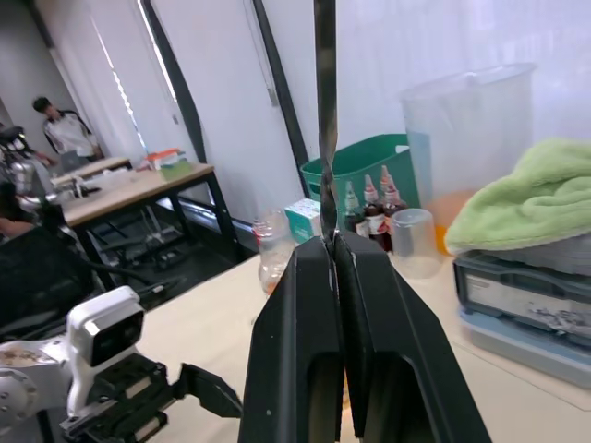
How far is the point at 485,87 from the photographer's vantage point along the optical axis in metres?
0.462

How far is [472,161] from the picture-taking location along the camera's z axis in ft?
1.633

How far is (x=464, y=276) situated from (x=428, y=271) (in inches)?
5.54

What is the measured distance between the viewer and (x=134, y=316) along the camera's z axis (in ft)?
0.924

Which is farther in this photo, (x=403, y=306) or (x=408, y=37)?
(x=408, y=37)

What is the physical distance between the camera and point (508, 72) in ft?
1.753

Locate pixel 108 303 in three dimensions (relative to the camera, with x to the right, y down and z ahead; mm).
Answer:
(-144, 66, 276)

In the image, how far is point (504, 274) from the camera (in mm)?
362

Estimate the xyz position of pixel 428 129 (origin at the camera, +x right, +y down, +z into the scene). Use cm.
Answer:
(19.0, -12.4, 51.6)

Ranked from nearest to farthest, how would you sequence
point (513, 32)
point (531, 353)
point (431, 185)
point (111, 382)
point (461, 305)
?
point (111, 382) → point (531, 353) → point (461, 305) → point (431, 185) → point (513, 32)

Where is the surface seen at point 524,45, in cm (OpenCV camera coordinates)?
(43.6, -32.6, 68.4)

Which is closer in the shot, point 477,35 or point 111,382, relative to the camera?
point 111,382

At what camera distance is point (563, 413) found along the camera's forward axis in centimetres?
31.9

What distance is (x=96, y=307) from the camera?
27.2 cm

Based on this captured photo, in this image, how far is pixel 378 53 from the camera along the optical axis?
3.249 ft

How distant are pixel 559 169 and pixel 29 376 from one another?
504mm

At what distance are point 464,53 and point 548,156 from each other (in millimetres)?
537

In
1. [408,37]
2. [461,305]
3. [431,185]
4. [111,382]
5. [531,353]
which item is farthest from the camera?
[408,37]

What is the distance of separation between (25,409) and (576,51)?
89.4cm

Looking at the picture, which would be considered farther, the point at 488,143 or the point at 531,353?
the point at 488,143

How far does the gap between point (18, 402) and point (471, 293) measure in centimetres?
43.8

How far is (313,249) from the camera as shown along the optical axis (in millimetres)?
76

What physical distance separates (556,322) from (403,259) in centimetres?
22.9
